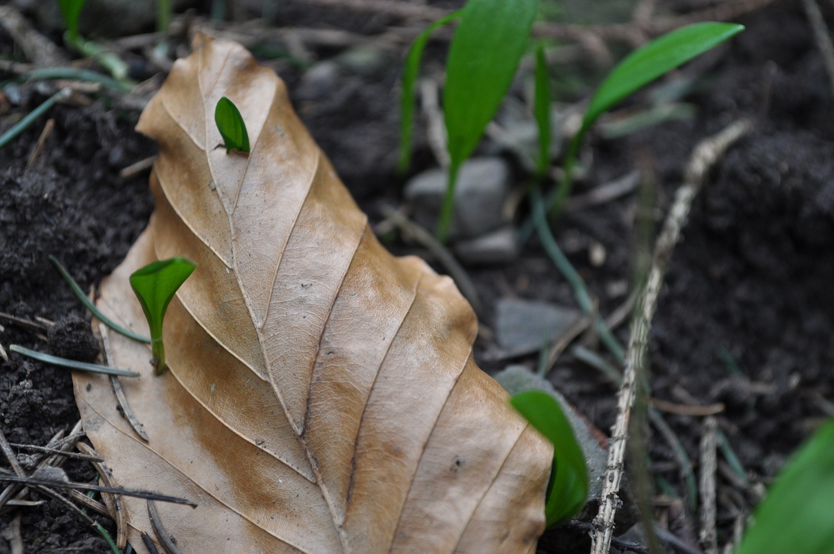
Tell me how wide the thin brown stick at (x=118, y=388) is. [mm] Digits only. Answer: 1
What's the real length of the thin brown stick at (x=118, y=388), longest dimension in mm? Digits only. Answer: 16
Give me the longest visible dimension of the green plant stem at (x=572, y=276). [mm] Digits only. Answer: 34
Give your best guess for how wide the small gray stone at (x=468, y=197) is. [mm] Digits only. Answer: 13
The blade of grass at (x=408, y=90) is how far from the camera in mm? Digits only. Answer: 145
